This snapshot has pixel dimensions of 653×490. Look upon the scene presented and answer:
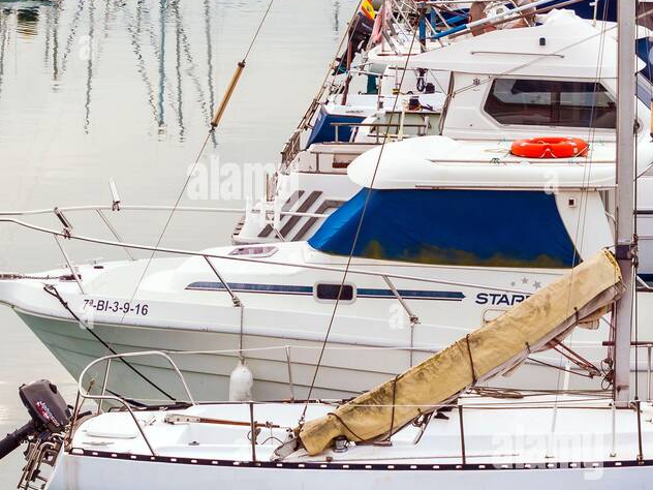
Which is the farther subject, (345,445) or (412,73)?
(412,73)

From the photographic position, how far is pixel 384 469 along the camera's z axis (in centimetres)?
1204

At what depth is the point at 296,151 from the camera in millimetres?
20093

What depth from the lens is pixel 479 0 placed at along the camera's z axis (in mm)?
19864

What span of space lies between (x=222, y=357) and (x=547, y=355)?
91.9 inches

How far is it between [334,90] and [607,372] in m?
11.2

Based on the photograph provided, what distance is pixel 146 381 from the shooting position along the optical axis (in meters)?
14.6

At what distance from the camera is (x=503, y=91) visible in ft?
57.0

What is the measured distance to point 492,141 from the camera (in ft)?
55.7

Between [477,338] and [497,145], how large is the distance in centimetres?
365

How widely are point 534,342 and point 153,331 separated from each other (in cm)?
325

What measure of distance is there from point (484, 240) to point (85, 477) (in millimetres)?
3820

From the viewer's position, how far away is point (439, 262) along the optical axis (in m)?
14.7

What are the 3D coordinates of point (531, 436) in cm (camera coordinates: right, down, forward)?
(127, 119, 1232)

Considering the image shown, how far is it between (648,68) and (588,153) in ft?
12.1

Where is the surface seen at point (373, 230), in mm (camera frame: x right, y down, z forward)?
(348, -111, 14621)

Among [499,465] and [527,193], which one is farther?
[527,193]

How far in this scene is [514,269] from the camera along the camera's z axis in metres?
14.8

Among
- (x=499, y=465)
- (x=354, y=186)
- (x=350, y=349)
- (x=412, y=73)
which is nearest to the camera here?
(x=499, y=465)

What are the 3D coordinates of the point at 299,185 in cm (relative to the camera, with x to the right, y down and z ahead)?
(-25, -54, 1796)

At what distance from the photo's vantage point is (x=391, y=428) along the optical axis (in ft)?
40.4

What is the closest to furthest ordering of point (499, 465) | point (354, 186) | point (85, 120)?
1. point (499, 465)
2. point (354, 186)
3. point (85, 120)
